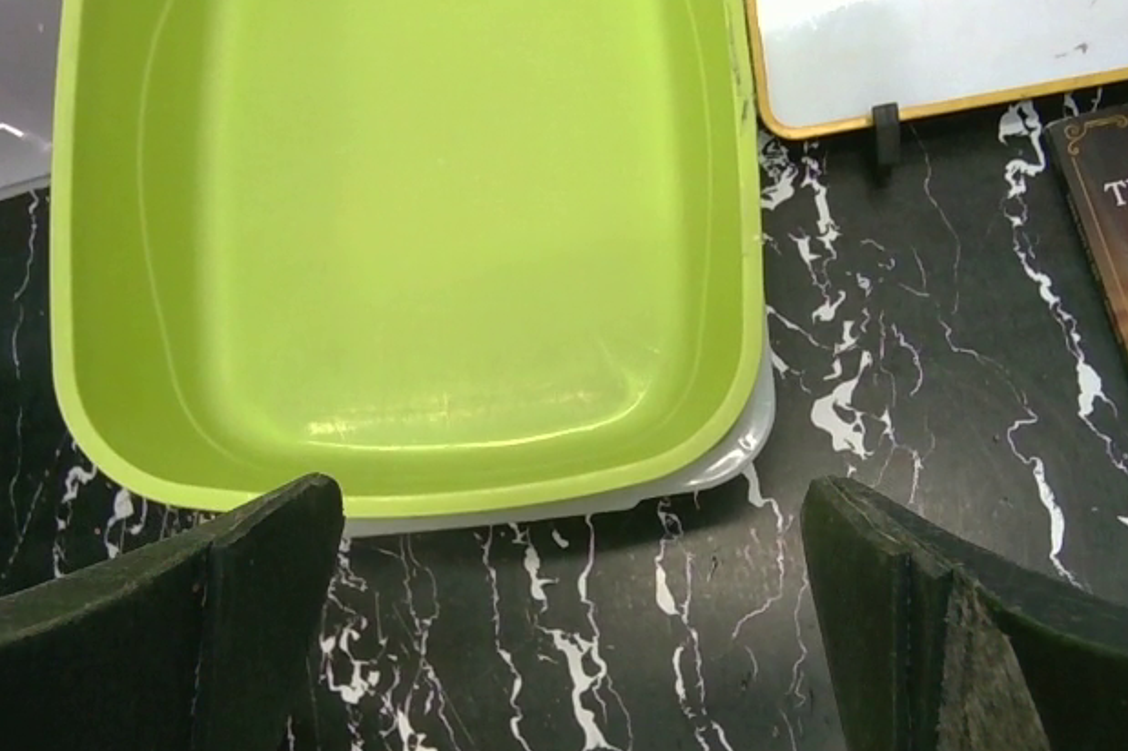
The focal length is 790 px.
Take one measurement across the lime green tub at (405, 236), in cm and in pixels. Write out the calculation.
True span ≈ 28.0 cm
Edges: (51, 236), (758, 236)
Apparent span = 758 − 51 = 707 px
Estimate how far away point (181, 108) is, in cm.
37.3
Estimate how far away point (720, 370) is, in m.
0.33
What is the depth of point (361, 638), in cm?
44.5
